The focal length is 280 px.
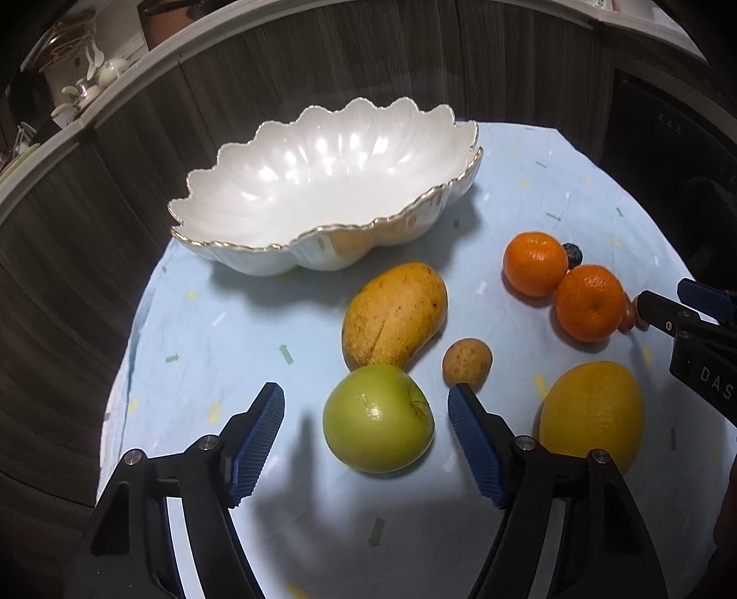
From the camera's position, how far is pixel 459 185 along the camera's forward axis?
16.5 cm

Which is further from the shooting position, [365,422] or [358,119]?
[358,119]

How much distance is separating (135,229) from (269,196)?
0.728 m

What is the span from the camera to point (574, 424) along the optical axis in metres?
0.083

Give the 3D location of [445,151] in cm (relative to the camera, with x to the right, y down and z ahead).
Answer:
(7.5, -15.3, 22.9)

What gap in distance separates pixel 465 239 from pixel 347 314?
117mm

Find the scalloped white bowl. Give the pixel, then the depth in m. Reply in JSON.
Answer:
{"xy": [323, 184], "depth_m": 0.283}

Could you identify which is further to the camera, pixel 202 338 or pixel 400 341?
pixel 202 338

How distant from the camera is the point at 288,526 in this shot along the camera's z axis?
0.361 ft

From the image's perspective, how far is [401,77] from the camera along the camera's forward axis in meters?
0.432

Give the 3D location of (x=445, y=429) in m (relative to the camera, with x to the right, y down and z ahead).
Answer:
(0.040, 0.058, 0.131)

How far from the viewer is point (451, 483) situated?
113mm

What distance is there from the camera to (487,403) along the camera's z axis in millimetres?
134

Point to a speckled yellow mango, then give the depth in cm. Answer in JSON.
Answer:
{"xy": [394, 316], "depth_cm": 14.2}

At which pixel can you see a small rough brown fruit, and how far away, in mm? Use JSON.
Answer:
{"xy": [466, 362], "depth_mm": 129}

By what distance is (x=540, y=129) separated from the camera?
301mm

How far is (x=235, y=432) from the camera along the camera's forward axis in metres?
0.079

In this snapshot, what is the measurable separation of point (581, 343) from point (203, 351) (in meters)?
0.258

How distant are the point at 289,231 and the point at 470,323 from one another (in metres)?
0.170
